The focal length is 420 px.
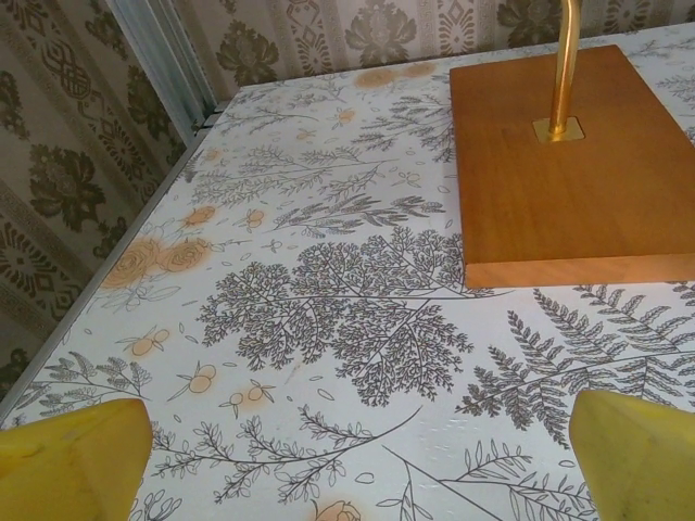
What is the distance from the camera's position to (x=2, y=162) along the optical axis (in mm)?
291

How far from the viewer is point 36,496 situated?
6.4cm

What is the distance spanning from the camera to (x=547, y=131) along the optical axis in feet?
0.826

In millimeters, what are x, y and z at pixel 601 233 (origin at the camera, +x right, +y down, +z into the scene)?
(114, -12, 191)

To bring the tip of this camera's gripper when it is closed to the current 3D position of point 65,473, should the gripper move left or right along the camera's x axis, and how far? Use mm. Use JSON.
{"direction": "left", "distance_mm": 49}

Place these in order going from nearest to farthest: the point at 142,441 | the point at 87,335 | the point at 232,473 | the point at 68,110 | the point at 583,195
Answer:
the point at 142,441
the point at 232,473
the point at 583,195
the point at 87,335
the point at 68,110

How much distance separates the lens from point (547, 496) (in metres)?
0.142

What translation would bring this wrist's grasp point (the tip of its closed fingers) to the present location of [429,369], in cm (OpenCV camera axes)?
(3.2, 1.3, 8.9)

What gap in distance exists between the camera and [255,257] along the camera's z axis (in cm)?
25.7

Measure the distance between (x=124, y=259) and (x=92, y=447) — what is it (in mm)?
235

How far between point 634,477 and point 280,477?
12.9cm

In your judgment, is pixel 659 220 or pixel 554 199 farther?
pixel 554 199

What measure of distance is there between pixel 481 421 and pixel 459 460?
17mm

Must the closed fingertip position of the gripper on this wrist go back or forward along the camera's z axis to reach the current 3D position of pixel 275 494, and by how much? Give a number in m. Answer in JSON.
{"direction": "forward", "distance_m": 0.067}

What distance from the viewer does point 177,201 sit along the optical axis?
12.62 inches

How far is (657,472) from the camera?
0.223ft

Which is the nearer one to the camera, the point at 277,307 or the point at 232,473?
the point at 232,473

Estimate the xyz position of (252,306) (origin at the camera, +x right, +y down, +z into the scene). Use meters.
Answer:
(-0.054, 0.025, 0.230)

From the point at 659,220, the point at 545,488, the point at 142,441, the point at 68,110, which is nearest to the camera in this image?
the point at 142,441

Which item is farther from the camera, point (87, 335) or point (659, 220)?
point (87, 335)

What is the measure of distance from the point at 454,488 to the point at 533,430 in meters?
0.037

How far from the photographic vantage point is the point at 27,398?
21.9 cm

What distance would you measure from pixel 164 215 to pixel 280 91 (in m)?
0.187

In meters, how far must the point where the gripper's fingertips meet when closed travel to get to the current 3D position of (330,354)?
0.106

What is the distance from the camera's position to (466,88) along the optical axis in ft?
1.011

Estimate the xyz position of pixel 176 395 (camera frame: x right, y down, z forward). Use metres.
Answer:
(-0.084, 0.064, 0.201)

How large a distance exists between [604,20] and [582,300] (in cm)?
30.5
